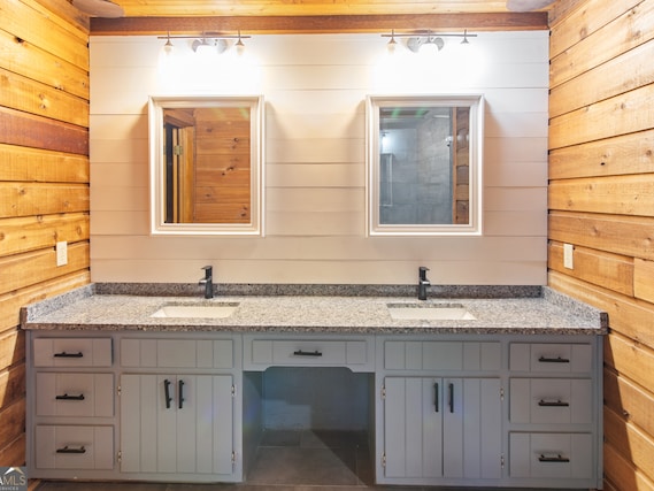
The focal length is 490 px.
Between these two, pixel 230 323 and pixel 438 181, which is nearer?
pixel 230 323

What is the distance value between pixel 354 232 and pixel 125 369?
4.19ft

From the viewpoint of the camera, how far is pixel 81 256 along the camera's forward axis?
99.7 inches

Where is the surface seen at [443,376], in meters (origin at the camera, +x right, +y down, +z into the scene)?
(0.49, 0.56, 2.07)

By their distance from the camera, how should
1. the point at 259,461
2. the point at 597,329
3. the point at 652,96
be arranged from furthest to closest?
the point at 259,461 > the point at 597,329 > the point at 652,96

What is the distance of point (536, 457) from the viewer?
6.80ft

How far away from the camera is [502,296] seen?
2.58 metres

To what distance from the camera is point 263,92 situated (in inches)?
100

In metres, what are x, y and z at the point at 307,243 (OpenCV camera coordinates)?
(-0.10, -0.01, 2.59)

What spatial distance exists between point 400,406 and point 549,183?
138cm

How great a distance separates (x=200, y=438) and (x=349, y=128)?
65.3 inches

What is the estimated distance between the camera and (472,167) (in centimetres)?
254

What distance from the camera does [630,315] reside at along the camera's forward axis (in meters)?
1.87

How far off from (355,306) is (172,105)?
4.61 ft

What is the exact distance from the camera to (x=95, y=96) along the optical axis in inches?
100

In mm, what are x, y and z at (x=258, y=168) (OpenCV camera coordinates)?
(-360, -401, 2535)

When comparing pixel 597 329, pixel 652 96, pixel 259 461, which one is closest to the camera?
pixel 652 96

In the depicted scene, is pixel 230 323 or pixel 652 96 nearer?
pixel 652 96

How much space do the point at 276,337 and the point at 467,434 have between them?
0.91 m

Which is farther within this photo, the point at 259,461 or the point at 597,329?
the point at 259,461

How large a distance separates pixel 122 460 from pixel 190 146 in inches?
60.0

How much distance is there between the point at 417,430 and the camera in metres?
2.09

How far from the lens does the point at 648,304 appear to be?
5.76ft
